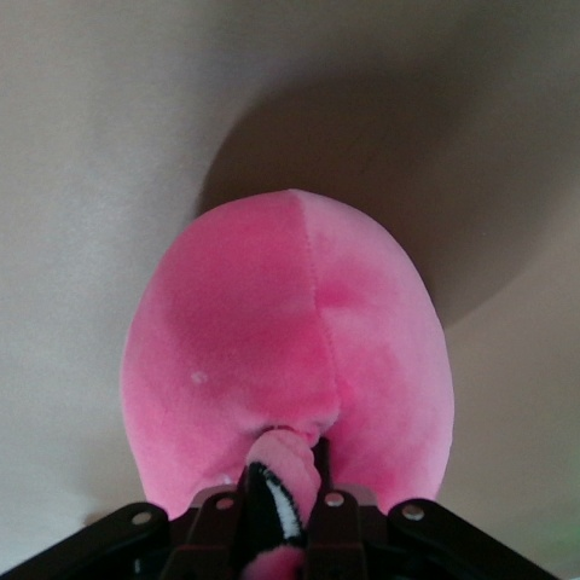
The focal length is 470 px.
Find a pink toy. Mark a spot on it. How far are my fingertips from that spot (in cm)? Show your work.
Where the fingertips would meet: at (291, 462), depth ≈ 16.4 cm
Pink toy: at (285, 317), depth ≈ 15.3 cm
Forward = object depth - fingertip depth = 15.3 - 16.4 = -1.1 cm
Right of the fingertips ≈ -0.1 cm
Down from the fingertips ≈ -5.1 cm
Straight-line distance = √(forward² + right² + down²) = √((-1.1)² + (-0.1)² + (-5.1)²) = 5.2 cm
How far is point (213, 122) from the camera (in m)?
0.190
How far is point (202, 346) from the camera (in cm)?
15.1
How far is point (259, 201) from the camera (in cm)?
18.0
